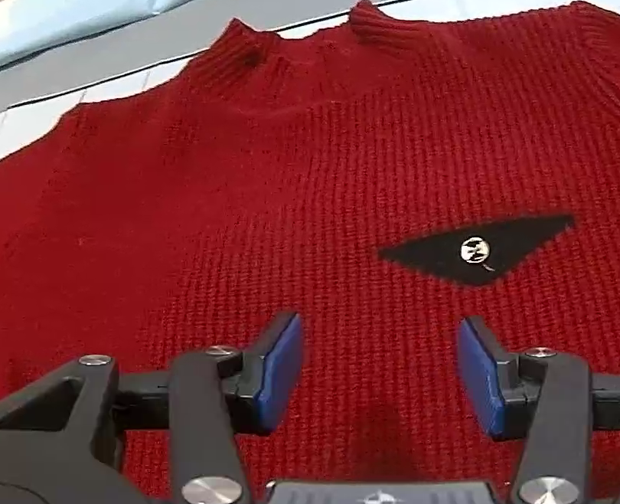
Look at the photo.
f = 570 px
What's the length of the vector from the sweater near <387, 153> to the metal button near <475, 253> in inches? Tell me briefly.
The Euclidean distance from the sweater near <387, 153> to the metal button near <475, 253> measures 3.1 inches.
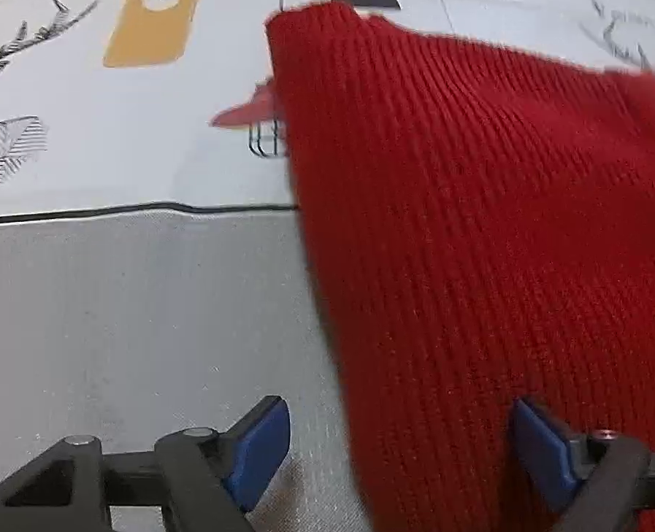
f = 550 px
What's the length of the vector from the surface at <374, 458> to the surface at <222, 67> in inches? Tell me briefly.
The Euclidean distance from the surface at <374, 458> to the surface at <222, 67> measures 11.1 inches.
